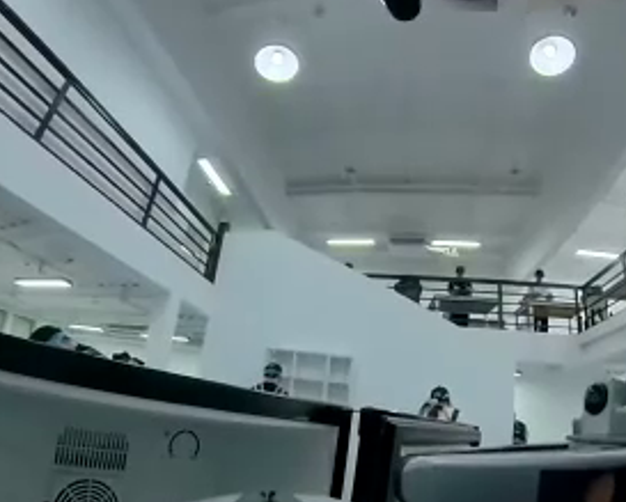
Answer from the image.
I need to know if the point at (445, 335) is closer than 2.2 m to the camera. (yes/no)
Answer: No.
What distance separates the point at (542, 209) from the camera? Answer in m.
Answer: Roughly 5.730 m from the viewpoint.
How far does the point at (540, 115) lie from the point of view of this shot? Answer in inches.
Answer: It's roughly 169.2 in from the lens.
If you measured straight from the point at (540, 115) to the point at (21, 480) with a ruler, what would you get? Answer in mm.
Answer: That's roughly 5652 mm.
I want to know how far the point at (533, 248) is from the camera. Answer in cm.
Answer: Close to 616.1 cm.
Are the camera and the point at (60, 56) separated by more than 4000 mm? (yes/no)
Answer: No.
